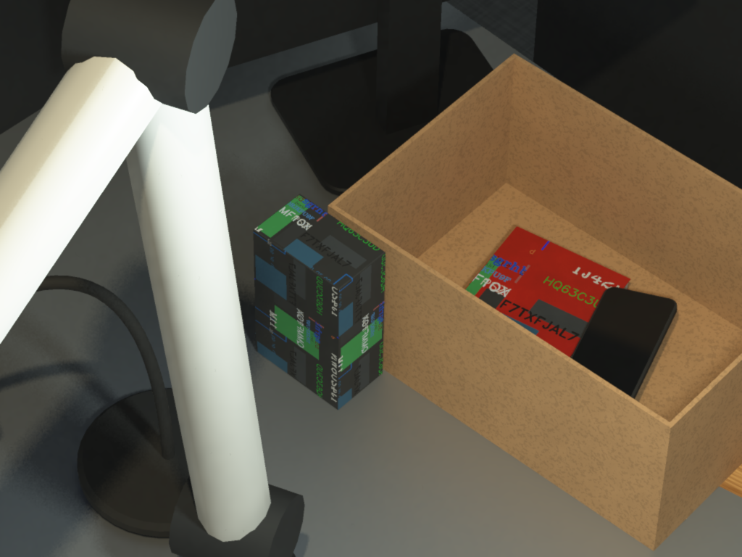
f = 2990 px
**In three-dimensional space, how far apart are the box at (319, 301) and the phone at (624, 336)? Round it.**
around 0.3 m

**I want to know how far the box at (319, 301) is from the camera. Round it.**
around 2.6 m

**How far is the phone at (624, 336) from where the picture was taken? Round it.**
around 2.7 m

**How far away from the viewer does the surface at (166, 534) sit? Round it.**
around 2.6 m

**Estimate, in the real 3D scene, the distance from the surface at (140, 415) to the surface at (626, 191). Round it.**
around 0.5 m

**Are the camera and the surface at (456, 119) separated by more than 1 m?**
yes

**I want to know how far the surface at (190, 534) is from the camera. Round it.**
around 2.5 m

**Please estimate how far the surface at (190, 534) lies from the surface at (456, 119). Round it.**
around 0.5 m

